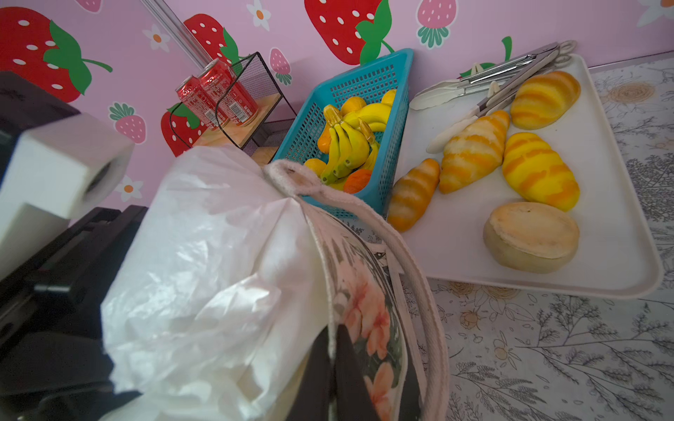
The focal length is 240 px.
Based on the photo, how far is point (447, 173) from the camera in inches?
14.06

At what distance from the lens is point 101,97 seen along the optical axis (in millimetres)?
571

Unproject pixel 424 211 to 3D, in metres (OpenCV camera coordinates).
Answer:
(0.141, 0.010, 0.364)

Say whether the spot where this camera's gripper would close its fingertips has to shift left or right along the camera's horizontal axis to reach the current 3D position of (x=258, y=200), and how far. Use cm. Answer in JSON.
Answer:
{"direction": "left", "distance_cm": 2.7}

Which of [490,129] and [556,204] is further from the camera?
[490,129]

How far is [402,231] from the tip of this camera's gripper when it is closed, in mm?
291

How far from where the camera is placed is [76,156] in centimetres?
8.3

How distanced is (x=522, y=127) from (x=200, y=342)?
45.8 cm

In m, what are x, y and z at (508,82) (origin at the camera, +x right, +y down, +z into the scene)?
(0.285, -0.186, 0.383)

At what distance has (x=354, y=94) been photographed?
0.578 metres

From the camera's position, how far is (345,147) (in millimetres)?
519

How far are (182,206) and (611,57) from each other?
598 mm

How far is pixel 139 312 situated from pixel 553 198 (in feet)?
1.192

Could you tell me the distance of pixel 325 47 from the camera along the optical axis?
55.6 cm

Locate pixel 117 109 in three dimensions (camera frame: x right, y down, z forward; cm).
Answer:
(-54.5, -22.6, 59.4)

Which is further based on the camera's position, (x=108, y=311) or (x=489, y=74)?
(x=489, y=74)

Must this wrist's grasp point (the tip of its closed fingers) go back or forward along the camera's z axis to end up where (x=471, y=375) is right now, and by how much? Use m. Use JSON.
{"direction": "forward", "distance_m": 0.150}

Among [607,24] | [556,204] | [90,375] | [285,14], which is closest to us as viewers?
[90,375]

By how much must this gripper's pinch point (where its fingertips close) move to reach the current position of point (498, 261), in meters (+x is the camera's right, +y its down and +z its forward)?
(0.184, 0.009, 0.167)

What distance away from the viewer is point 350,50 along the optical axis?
53.7cm

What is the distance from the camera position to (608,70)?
13.91 inches

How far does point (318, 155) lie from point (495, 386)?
1.612 feet

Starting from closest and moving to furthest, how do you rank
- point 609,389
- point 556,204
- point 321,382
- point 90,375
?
point 321,382, point 90,375, point 609,389, point 556,204

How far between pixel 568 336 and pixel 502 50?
1.399 feet

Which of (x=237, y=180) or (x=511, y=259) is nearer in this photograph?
(x=237, y=180)

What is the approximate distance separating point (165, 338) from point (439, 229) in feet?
1.112

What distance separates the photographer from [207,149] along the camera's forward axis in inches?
4.00
